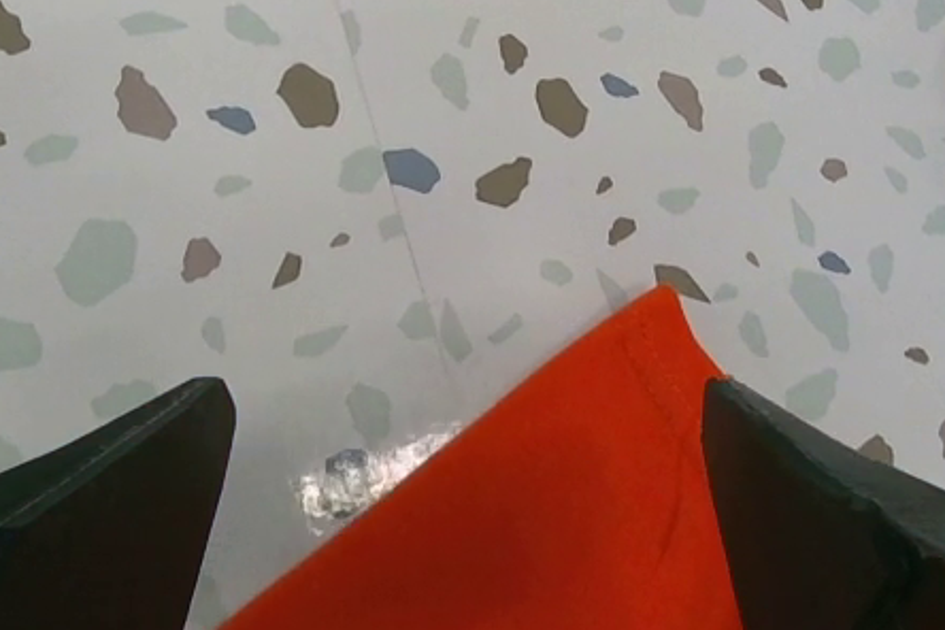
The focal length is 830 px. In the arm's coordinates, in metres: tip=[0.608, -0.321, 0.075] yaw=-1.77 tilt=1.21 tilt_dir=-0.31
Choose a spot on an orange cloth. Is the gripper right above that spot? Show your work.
Orange cloth: pixel (526, 607)
Going straight down, the gripper lands at: (408, 442)
Error right in the picture ≈ 0.029 m
Error up in the picture ≈ -0.038 m
Picture right, in the arm's axes = (cos(yaw), sin(yaw)) = (cos(-1.77), sin(-1.77)) = (-0.198, -0.980)
Picture up, in the arm's axes = (-sin(yaw), cos(yaw)) = (0.980, -0.198)
Move = error right × picture right + error up × picture up = 0.029 × (-0.198, -0.980) + (-0.038) × (0.980, -0.198) = (-0.043, -0.021) m
Target = tip + move = (0.608, -0.321) + (-0.043, -0.021) = (0.565, -0.342) m
Distance to move = √((-0.043)² + (-0.021)²) = 0.048 m
Lined up (within 0.02 m)? 0.048 ≥ 0.02, so no
